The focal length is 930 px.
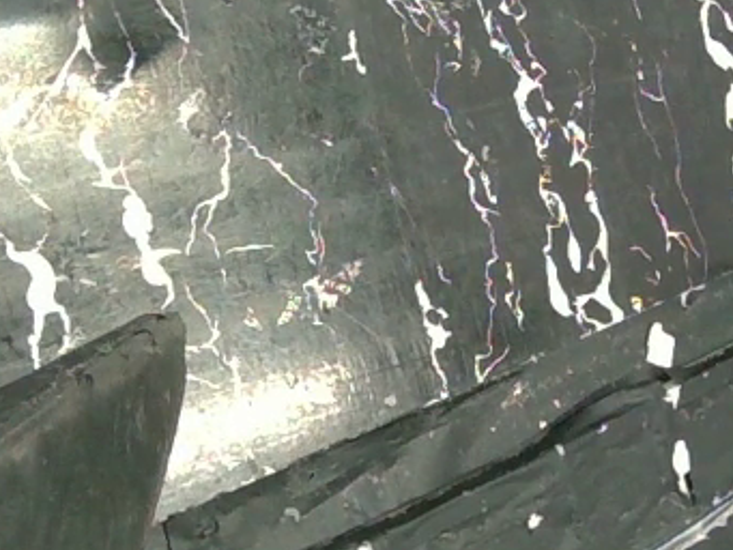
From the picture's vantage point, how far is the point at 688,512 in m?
0.418

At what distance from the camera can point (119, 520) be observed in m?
0.130

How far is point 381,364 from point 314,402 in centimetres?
2.9

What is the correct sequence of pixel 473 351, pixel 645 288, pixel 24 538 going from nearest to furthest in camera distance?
1. pixel 24 538
2. pixel 473 351
3. pixel 645 288

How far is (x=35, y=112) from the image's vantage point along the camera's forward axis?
28.2 centimetres

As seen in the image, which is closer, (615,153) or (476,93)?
(476,93)

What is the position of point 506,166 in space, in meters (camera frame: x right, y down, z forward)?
(0.058, -0.044, 0.373)

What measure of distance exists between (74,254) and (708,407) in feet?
0.977

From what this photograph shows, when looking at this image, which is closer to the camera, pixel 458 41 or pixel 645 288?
pixel 458 41

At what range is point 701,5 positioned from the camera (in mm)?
445

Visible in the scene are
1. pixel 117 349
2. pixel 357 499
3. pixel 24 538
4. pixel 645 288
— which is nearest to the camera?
pixel 24 538

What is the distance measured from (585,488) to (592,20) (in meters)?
0.205

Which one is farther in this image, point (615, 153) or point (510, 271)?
point (615, 153)

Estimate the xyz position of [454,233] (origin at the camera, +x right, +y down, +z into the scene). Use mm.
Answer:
(35, -16, 358)

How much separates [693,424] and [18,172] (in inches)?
12.22

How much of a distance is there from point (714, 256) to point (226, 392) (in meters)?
0.255

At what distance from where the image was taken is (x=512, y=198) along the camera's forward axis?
37.4 centimetres

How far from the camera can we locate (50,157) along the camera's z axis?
0.930 feet

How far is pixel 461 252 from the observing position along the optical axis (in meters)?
0.359

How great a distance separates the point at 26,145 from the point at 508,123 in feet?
0.606

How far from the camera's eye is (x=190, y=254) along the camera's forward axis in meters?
0.304

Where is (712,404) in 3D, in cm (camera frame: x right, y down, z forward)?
(16.7, 6.3, 43.5)

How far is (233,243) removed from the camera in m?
0.311
